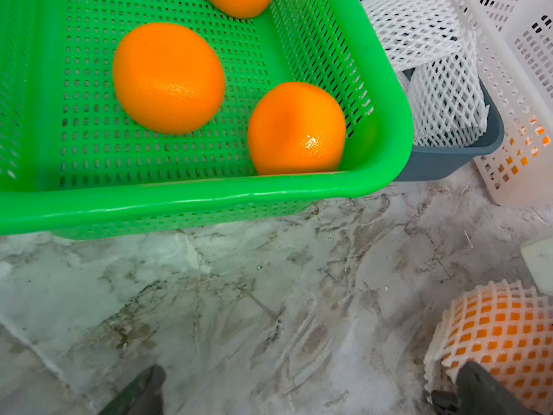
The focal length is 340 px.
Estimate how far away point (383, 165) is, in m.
0.189
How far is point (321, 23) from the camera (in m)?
0.279
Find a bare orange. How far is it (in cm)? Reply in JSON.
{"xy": [296, 125], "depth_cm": 21.8}
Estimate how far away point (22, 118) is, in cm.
21.9
